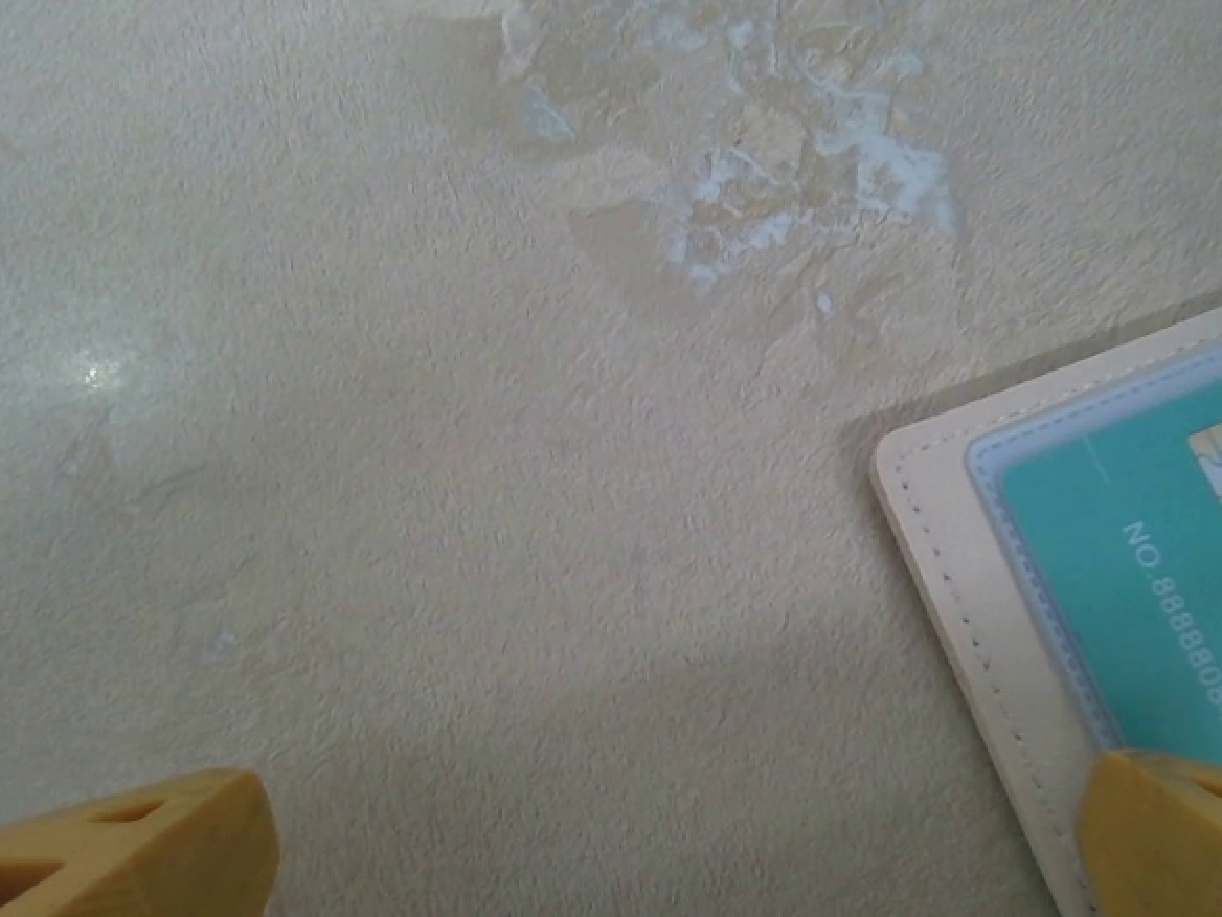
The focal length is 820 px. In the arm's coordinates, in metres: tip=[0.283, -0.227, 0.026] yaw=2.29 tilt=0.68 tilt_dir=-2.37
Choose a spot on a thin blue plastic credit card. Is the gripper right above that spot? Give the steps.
Thin blue plastic credit card: pixel (1164, 507)
Going straight down, the gripper lands at: (671, 784)
Gap right in the image ≈ 0.062 m
Gap up in the image ≈ 0.034 m
Image right, in the arm's axes = (cos(yaw), sin(yaw)) = (cos(2.29), sin(2.29)) = (-0.659, 0.752)
Image up, in the arm's axes = (-sin(yaw), cos(yaw)) = (-0.752, -0.659)
Move = gap right × image right + gap up × image up = 0.062 × (-0.659, 0.752) + 0.034 × (-0.752, -0.659) = (-0.066, 0.024) m
Goal = tip + move = (0.283, -0.227) + (-0.066, 0.024) = (0.217, -0.203) m
Length of the move = √((-0.066)² + 0.024²) = 0.070 m
Lined up (within 0.02 m)? 0.070 ≥ 0.02, so no
